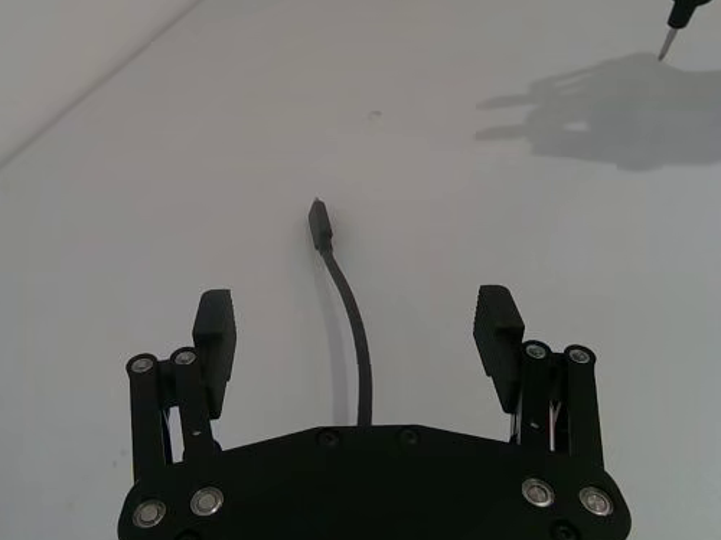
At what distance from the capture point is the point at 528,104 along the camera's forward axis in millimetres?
329

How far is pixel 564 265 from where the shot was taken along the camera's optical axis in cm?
24.8

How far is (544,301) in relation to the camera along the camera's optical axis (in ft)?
0.779

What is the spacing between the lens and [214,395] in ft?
0.475

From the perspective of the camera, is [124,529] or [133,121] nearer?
[124,529]

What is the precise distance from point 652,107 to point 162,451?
0.298 m

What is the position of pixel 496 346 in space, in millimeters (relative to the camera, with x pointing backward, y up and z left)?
(-157, -21, -37)

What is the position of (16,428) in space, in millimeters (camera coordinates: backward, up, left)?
(-239, -68, 148)

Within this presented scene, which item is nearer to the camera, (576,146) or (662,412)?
(662,412)

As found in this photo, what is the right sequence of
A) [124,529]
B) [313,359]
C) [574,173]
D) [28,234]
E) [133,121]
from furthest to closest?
[133,121] → [28,234] → [574,173] → [313,359] → [124,529]

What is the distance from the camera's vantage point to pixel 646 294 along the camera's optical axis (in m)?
0.232

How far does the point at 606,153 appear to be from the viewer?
0.289 m

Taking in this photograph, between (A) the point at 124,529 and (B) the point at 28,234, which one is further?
(B) the point at 28,234

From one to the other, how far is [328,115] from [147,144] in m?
0.129

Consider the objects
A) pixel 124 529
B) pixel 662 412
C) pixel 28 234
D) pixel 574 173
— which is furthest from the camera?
pixel 28 234

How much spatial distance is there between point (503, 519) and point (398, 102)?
0.299 metres

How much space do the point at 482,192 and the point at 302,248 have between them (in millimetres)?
95

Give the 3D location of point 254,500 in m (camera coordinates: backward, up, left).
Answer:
(-0.100, -0.040, 0.019)

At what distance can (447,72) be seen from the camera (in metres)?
0.370

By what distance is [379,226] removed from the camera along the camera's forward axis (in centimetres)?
28.4

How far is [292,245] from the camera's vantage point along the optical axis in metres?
0.287

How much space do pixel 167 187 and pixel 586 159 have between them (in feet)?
0.784

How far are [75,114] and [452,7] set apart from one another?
1.011 feet
